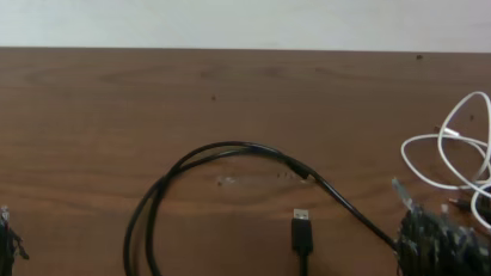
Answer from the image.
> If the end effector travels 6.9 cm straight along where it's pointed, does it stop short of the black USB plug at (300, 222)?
yep
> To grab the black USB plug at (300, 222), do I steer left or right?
right
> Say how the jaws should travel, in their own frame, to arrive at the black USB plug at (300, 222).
8.1 cm to the right, then 14.2 cm down, then 17.2 cm forward
